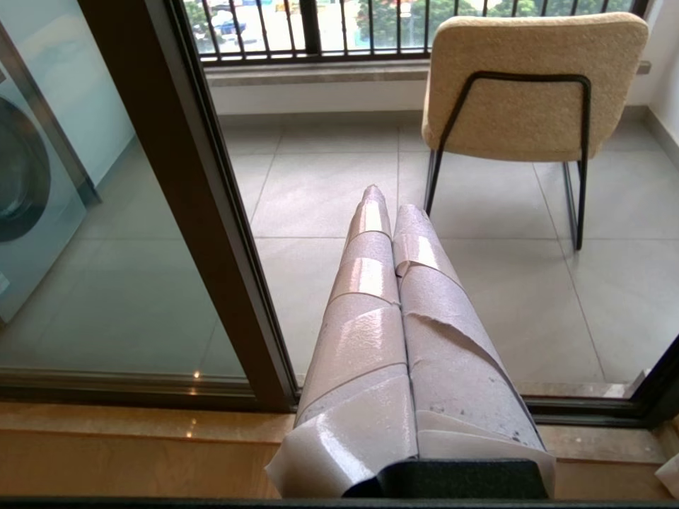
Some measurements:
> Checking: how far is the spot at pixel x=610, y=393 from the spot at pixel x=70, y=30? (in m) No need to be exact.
Approx. 1.42 metres
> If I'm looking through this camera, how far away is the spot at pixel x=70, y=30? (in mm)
Approx. 569 millimetres
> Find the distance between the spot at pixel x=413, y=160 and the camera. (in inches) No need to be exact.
Approx. 82 inches
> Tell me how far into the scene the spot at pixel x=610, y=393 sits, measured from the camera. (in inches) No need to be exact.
Approx. 49 inches
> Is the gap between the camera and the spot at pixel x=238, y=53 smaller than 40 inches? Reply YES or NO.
NO
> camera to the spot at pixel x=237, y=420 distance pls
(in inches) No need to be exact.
Approx. 48 inches
